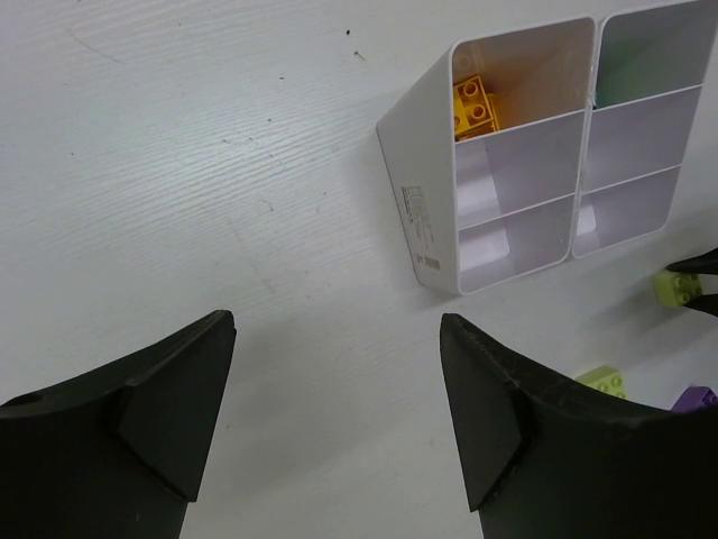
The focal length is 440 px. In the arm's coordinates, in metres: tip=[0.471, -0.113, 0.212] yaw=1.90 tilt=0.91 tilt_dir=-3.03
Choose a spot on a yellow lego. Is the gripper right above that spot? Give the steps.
Yellow lego: pixel (604, 378)
Spot straight below the gripper: (275, 292)
Gap right in the image ~ 0.298 m
Gap up in the image ~ -0.082 m
Image right, in the arm's axes = (cos(yaw), sin(yaw)) = (cos(1.90), sin(1.90)) = (-0.323, 0.946)
Image up, in the arm's axes = (-sin(yaw), cos(yaw)) = (-0.946, -0.323)
Move = gap right * image right + gap up * image up = 0.298 * (-0.323, 0.946) + (-0.082) * (-0.946, -0.323) = (-0.019, 0.308) m
Goal = tip + move = (0.471, -0.113) + (-0.019, 0.308) = (0.452, 0.195) m
Distance to move = sqrt((-0.019)**2 + 0.308**2) = 0.309 m
Lined up (within 0.02 m)? 0.309 >= 0.02, so no
